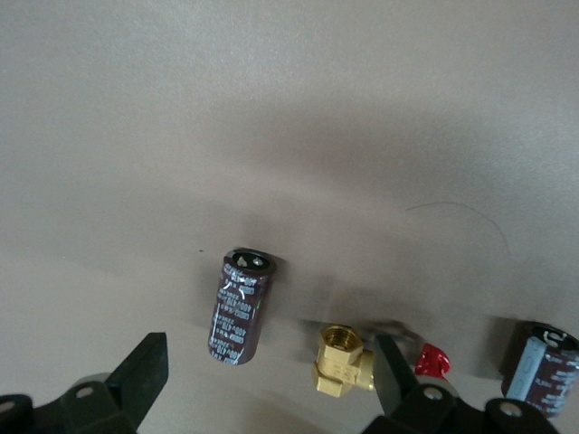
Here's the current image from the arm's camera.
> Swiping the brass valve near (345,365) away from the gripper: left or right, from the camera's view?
right
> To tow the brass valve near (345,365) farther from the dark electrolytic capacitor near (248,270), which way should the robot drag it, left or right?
right
